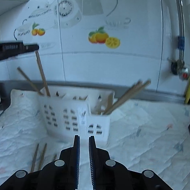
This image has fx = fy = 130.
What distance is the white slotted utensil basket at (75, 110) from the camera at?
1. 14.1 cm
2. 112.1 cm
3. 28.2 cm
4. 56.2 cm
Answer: 3
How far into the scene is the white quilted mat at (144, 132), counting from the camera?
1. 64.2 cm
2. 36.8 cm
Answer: 2
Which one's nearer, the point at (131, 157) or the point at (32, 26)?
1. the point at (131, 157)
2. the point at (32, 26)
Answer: 1
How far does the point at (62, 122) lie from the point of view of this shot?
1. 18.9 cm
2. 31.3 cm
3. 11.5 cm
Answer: 2
